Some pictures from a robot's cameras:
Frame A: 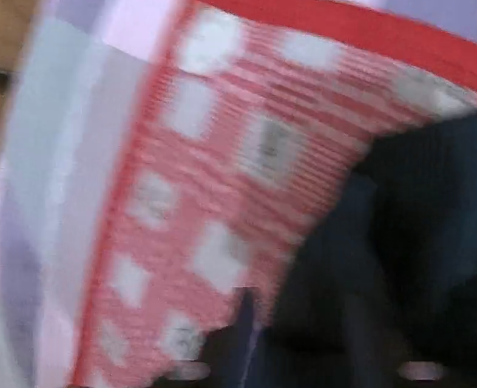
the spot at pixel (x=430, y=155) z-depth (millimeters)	153
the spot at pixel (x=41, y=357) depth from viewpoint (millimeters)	480
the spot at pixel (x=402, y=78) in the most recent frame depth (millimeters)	183
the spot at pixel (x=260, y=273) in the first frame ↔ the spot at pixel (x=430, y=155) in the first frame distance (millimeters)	132
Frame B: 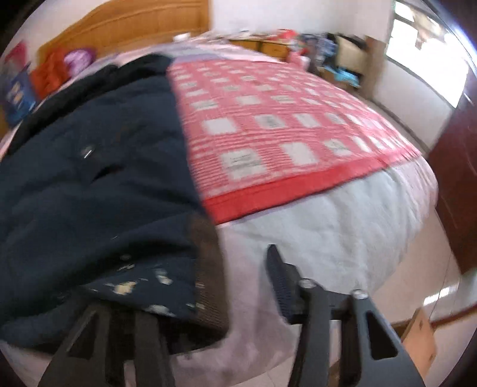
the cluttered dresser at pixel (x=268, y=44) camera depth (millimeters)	1330
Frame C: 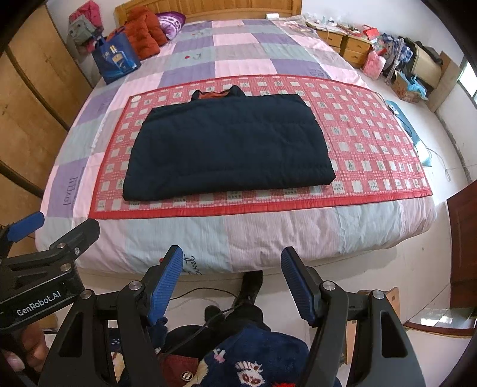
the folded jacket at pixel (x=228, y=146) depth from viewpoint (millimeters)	502
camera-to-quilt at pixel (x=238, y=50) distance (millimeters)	844
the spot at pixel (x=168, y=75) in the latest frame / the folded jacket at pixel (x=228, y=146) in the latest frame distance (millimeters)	685
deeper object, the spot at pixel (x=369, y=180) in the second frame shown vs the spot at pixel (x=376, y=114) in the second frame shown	spot at pixel (x=376, y=114) in the second frame shown
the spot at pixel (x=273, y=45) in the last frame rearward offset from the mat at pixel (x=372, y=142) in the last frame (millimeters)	309
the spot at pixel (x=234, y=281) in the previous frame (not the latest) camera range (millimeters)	118
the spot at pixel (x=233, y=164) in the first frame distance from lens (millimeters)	253
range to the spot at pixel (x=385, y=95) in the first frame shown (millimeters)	189
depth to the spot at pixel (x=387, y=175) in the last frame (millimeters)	504
